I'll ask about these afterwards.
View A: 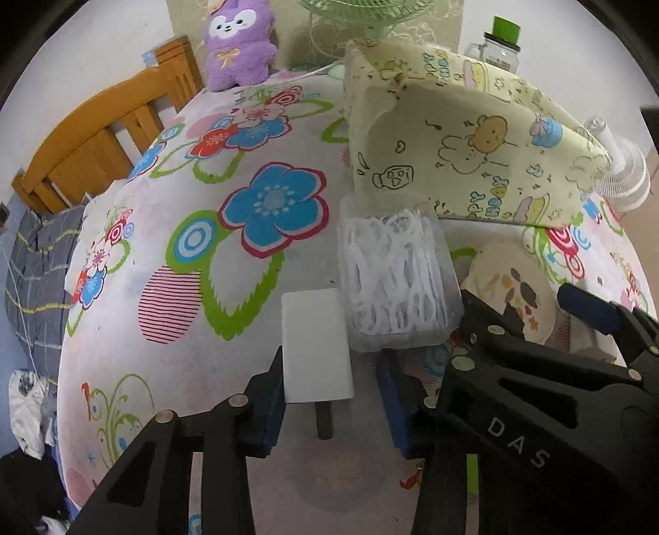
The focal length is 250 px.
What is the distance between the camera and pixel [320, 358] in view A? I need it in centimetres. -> 9.0 centimetres
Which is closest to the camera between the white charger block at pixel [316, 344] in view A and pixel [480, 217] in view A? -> the white charger block at pixel [316, 344] in view A
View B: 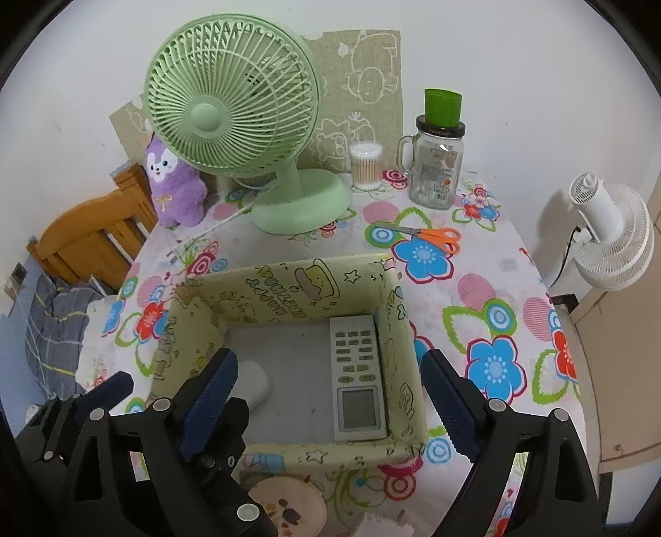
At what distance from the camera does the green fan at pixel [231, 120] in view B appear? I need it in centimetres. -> 19.9 centimetres
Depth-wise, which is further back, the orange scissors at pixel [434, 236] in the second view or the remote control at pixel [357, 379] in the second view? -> the orange scissors
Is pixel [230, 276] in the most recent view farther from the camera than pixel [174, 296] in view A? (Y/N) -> Y
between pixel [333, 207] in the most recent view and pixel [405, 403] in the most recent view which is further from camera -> pixel [333, 207] in the most recent view
